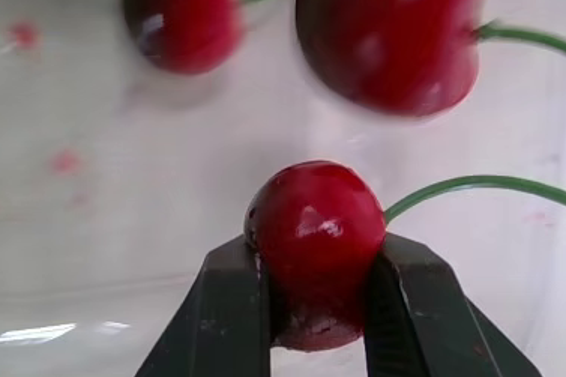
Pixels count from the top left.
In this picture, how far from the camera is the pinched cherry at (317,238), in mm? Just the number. 83
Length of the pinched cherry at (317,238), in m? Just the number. 0.029
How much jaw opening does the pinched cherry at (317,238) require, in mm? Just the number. 18
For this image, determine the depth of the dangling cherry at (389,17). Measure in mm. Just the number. 86
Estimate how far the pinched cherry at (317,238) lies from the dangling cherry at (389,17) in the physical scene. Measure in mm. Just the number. 34
